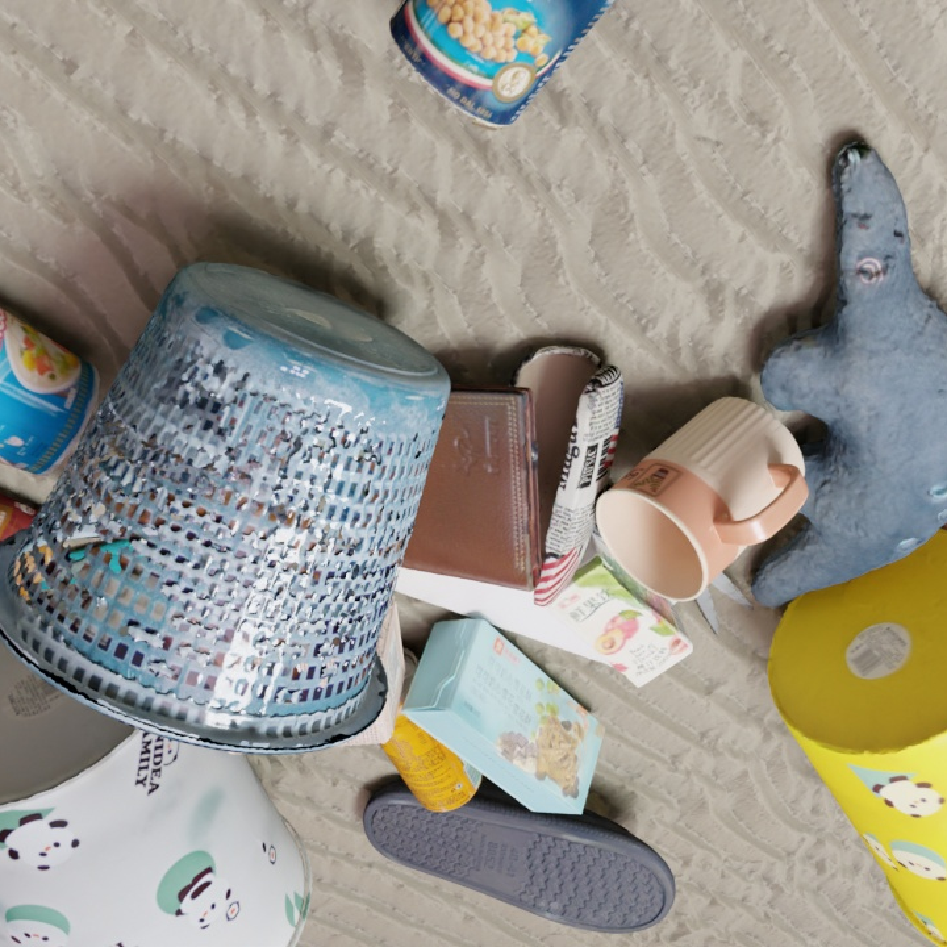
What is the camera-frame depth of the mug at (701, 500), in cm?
72.0
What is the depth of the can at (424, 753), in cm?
92.0
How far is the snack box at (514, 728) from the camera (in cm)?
89.7
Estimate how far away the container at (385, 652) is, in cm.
81.7
